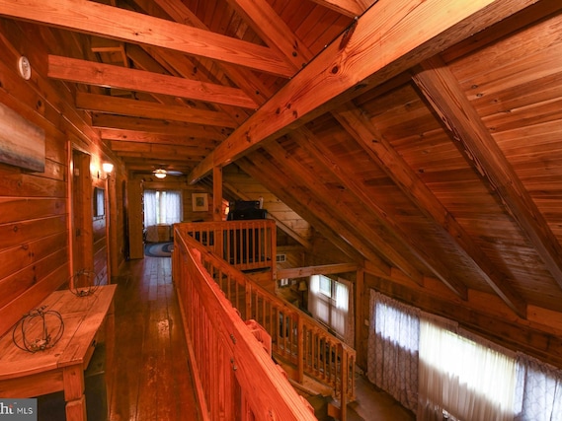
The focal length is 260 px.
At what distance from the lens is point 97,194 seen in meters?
3.62

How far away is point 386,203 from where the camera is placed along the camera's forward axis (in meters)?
3.04

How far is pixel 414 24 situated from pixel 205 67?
2699mm

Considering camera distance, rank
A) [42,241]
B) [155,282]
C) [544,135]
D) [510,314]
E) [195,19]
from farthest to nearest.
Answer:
[155,282] > [510,314] > [195,19] > [42,241] > [544,135]

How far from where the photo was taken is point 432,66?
4.71 feet

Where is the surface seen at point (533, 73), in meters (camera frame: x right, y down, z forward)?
(1.27, -0.69, 1.28)

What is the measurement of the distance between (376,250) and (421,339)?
1.65 m

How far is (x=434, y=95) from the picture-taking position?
1.51 meters

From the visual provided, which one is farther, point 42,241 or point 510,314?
point 510,314

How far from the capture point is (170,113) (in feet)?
10.3

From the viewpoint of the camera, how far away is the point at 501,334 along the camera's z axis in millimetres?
3442

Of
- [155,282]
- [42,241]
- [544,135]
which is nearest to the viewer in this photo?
[544,135]

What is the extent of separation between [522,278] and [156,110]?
14.8 feet

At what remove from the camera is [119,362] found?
7.69 ft

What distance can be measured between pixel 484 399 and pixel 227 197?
7.73 metres

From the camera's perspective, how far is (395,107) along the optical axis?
1.93 meters

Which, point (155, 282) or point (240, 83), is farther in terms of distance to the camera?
point (155, 282)

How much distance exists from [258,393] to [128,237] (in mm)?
7194

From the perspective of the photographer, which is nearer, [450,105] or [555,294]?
[450,105]

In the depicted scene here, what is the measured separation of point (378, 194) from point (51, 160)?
3183 millimetres

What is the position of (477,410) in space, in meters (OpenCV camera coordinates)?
(2.82, 2.88, 3.68)

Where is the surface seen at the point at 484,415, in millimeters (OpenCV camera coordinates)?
(2855, 2880, 3589)

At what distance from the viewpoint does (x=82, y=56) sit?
10.5 ft
